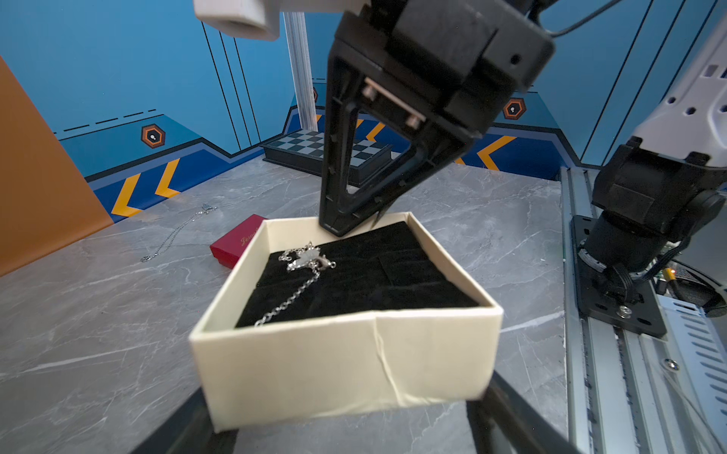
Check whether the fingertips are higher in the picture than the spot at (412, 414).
Yes.
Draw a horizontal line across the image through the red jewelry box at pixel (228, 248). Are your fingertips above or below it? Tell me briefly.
The fingertips appear below the red jewelry box at pixel (228, 248) in the image.
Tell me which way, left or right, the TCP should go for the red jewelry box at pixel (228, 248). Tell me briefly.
Left, no doubt.
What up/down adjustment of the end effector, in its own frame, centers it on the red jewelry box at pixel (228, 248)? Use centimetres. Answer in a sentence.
The up/down move of the end effector in its own frame that lines it up with the red jewelry box at pixel (228, 248) is 10.0 cm down.
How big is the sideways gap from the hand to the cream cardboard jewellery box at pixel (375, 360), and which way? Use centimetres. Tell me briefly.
Estimate: 0.5 cm right.
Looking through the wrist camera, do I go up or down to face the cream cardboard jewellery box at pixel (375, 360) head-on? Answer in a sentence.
Go up to aim at the cream cardboard jewellery box at pixel (375, 360).
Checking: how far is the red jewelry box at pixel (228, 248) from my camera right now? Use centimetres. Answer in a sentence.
The red jewelry box at pixel (228, 248) sits about 35.1 cm away.
